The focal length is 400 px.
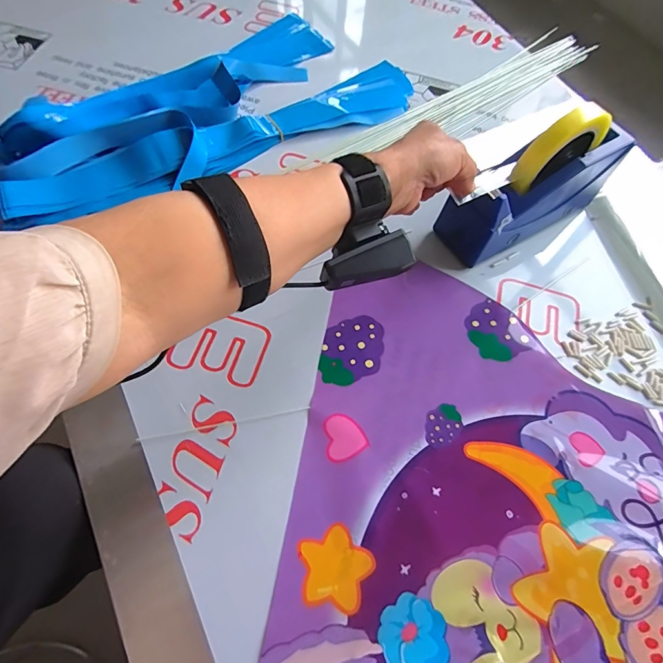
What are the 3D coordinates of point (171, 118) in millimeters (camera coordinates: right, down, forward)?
(-193, -257, 489)

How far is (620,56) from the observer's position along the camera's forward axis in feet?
5.07

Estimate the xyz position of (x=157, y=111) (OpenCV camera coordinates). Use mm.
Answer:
(-214, -270, 496)

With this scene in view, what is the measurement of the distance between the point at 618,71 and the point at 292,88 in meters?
1.59

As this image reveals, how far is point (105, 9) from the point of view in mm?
663

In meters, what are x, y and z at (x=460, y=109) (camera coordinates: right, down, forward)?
(0.183, -0.316, 0.576)

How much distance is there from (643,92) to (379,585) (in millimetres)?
1918

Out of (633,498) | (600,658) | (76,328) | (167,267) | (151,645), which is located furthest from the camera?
(151,645)

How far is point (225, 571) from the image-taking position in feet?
1.08

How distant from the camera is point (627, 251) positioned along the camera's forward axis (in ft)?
1.62

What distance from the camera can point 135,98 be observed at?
1.652 feet

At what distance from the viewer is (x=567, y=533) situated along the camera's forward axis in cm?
34.6

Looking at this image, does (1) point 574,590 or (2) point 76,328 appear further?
(1) point 574,590

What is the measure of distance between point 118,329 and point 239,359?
0.22 m

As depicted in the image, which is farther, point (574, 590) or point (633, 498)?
point (633, 498)

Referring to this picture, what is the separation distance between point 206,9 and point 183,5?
4.1 cm

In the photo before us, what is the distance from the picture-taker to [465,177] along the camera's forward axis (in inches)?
13.76

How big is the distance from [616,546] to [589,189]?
37.1 cm

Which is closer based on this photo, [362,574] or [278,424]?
[362,574]

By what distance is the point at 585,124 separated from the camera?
0.38 m

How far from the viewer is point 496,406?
0.40 m

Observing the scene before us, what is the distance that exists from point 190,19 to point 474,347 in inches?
26.99

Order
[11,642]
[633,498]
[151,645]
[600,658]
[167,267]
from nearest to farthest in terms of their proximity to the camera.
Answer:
[167,267]
[600,658]
[633,498]
[151,645]
[11,642]
